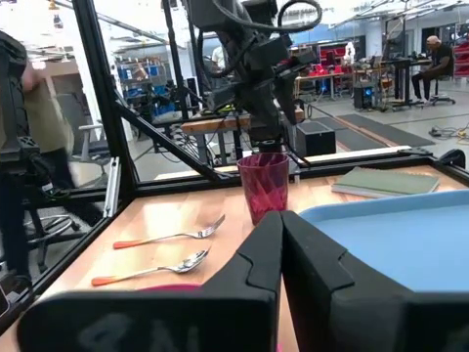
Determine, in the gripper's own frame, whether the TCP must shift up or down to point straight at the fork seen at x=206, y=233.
Go down.
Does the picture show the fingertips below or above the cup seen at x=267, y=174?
In the picture, the fingertips are below the cup seen at x=267, y=174.
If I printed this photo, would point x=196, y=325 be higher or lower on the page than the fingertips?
In the photo, point x=196, y=325 appears lower than the fingertips.
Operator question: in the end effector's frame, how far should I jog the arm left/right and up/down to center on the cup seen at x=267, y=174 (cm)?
Move the gripper 1.6 centimetres right and 12.7 centimetres down.
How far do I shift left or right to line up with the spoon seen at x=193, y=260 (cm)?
Approximately 9.3 centimetres left.
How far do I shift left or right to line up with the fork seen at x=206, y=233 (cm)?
Approximately 8.6 centimetres left.
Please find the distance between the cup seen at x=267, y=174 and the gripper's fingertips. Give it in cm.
The gap is 41.3 centimetres.
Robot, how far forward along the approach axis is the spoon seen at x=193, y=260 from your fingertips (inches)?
11.3 inches along the approach axis.
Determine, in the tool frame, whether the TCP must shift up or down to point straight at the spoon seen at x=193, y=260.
You'd move down.
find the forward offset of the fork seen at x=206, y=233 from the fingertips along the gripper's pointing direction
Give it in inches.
14.8 inches along the approach axis.
